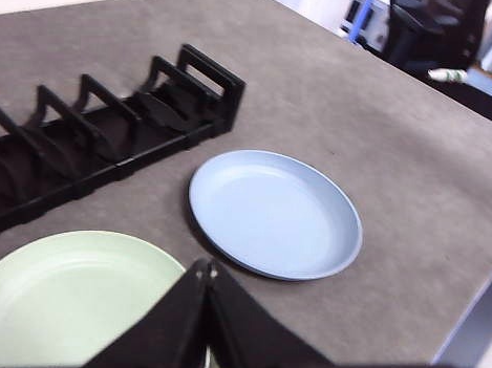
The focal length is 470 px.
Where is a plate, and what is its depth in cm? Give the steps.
Pixel: (266, 209)
Endpoints: (194, 175), (356, 255)
Apparent span = √((356 - 194)² + (255 - 175)²) = 181 px
True span ≈ 20.0 cm
Depth = focal length × true span / apparent span = 470 × 20.0 / 181 = 51.9 cm
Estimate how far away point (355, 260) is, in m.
0.54
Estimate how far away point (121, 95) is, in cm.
68.1
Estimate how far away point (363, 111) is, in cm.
80.2
